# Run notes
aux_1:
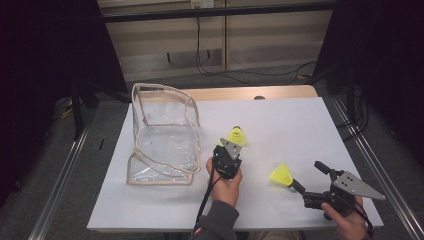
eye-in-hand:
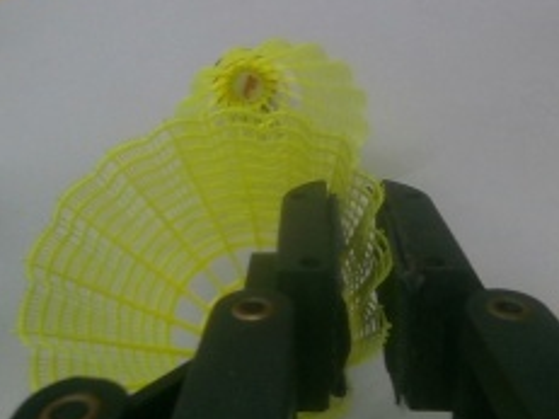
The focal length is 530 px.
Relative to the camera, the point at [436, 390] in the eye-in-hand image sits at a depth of 0.078 m.
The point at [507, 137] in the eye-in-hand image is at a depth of 0.207 m.
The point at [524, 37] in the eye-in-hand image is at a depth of 0.247 m.
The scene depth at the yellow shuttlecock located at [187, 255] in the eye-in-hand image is 0.180 m.
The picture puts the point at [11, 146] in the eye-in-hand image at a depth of 0.233 m.
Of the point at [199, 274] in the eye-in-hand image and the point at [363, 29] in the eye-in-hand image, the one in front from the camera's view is the point at [199, 274] in the eye-in-hand image.
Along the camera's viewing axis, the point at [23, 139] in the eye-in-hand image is 0.235 m out.
